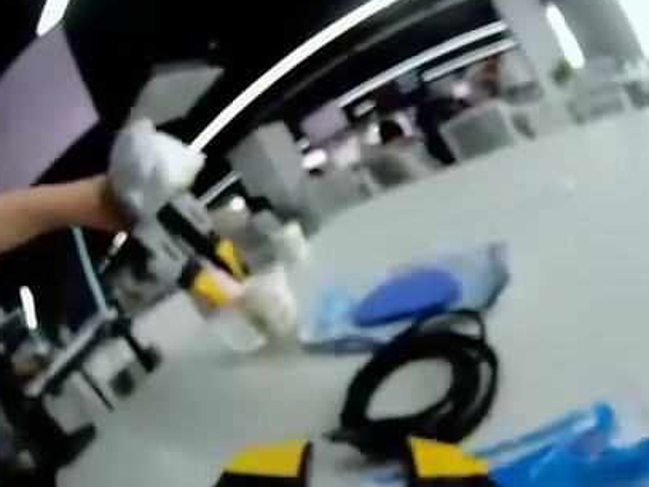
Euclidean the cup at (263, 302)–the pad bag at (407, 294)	0.15 m
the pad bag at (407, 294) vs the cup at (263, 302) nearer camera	the pad bag
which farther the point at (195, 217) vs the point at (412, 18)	the point at (412, 18)
